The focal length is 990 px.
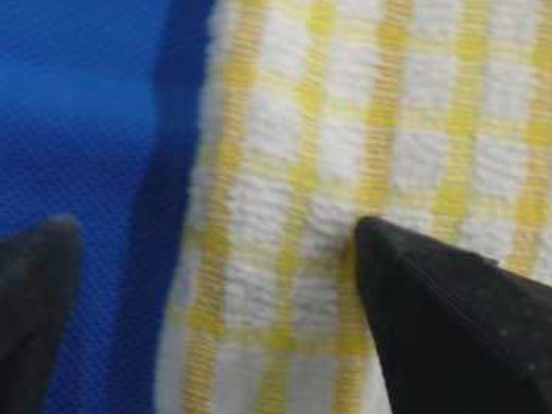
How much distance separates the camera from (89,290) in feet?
0.538

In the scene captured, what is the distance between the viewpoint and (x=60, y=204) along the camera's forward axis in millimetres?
164

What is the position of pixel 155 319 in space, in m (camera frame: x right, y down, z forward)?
(-0.020, 0.019, 0.166)

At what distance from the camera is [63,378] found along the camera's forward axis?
163 mm

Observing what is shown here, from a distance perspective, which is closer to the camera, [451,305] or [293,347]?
[451,305]

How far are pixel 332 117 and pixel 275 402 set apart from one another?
1.91 inches

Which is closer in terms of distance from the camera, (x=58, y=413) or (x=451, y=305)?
(x=451, y=305)

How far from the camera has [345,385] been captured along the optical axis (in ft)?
0.548

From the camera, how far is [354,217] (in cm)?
16.8

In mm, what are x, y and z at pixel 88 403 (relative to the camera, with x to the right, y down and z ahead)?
(-31, 33, 164)

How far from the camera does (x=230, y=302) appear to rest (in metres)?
0.163

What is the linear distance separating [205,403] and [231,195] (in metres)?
0.035

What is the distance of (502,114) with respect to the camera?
174mm

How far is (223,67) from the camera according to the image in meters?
0.163

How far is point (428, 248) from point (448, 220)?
31mm

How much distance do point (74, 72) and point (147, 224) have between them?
28 millimetres

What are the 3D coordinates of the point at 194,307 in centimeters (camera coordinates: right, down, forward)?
(-1.3, 1.6, 16.2)

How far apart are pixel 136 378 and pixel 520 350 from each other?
8.2 cm

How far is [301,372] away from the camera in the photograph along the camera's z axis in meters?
0.166

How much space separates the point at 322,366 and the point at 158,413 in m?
0.028

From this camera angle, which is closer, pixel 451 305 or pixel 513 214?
pixel 451 305
